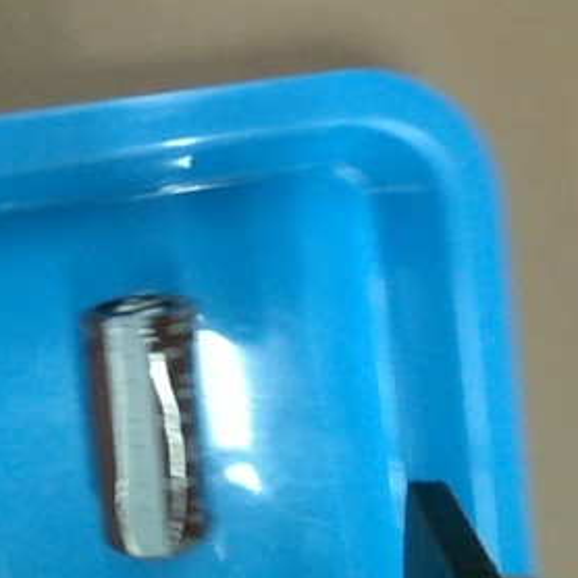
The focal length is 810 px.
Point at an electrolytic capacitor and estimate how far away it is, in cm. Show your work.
Pixel: (140, 335)
Edge pixels: (97, 428), (196, 423)
Apparent size = sqrt((196 - 97)^2 + (428 - 423)^2) = 99 px
Real size: about 2.5 cm
Distance from the camera = focal length * real size / apparent size = 810 * 2.5 / 99 = 20.5 cm
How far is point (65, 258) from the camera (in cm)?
21.7
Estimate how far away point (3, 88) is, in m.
0.21
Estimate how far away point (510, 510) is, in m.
0.21
